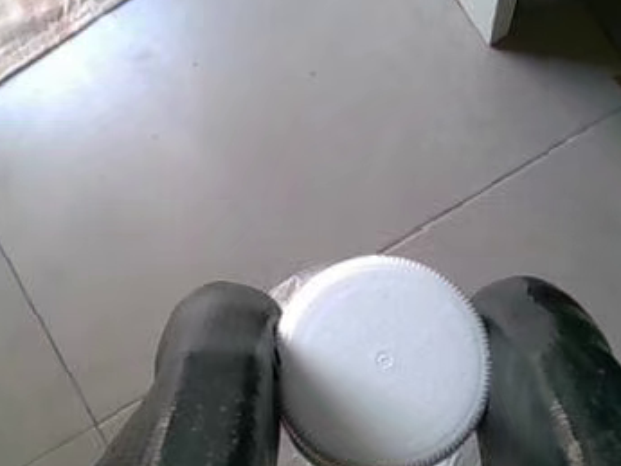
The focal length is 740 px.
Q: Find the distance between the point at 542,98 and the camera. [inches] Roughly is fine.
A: Maybe 25 inches.
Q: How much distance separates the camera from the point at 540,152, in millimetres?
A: Its depth is about 633 millimetres.
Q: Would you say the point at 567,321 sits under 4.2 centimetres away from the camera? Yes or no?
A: No.
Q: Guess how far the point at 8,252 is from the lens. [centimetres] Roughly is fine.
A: It's 73 centimetres away.
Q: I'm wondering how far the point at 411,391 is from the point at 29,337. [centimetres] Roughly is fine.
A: Looks like 70 centimetres.
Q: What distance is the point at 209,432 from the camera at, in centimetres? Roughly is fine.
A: Roughly 6 centimetres.
